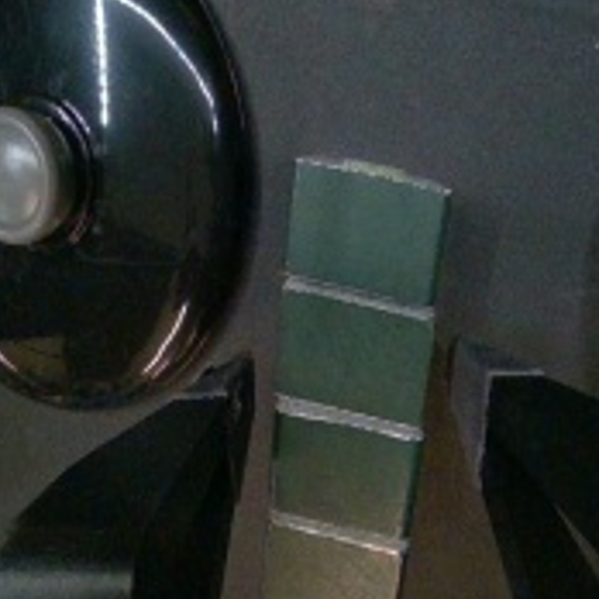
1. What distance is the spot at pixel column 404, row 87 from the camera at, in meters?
0.167
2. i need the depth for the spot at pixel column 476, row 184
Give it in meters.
0.168
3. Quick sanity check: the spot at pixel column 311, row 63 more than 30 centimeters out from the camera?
no
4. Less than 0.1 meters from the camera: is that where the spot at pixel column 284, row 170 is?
no
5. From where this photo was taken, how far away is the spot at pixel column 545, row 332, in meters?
0.171
